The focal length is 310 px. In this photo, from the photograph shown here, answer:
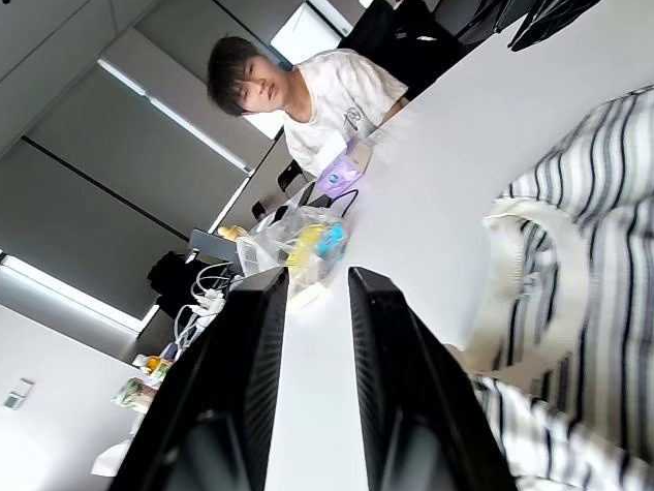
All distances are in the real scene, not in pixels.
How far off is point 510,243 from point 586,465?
0.606 ft

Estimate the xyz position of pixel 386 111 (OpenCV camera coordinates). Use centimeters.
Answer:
(19.0, -42.4, 101.8)

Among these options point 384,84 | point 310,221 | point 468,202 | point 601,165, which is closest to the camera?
point 601,165

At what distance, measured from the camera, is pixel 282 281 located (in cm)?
9.2

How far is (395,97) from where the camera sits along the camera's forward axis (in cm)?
101.5

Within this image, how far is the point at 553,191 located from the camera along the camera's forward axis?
11.04 inches

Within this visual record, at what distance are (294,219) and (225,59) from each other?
59.3 centimetres

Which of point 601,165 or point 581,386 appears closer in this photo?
point 581,386

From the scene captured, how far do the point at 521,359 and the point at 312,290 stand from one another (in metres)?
0.37

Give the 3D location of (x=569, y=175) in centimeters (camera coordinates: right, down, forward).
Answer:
(20.9, -6.0, 27.3)

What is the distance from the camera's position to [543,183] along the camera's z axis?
0.30 meters

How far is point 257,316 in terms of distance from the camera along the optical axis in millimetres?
68

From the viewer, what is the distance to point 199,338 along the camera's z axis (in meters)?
0.06

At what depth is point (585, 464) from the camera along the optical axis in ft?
0.47

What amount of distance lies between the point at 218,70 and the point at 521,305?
0.99m

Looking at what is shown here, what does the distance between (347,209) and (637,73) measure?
57.8 centimetres

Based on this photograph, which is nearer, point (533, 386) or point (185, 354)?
point (185, 354)

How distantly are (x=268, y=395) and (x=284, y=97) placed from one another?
1.04 metres

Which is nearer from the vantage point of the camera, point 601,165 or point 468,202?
point 601,165

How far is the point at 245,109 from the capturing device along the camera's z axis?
0.97 metres

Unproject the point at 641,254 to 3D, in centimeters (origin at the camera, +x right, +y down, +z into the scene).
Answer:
(19.1, 0.6, 18.9)

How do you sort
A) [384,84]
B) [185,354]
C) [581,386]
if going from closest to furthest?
1. [185,354]
2. [581,386]
3. [384,84]

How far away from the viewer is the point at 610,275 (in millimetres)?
197
